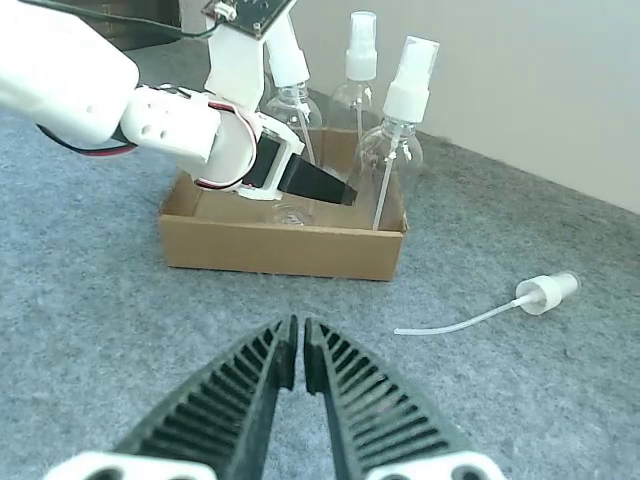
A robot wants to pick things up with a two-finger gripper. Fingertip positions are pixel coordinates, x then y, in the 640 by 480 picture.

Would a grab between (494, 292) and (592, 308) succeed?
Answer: Yes

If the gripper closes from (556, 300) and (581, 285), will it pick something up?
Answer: No

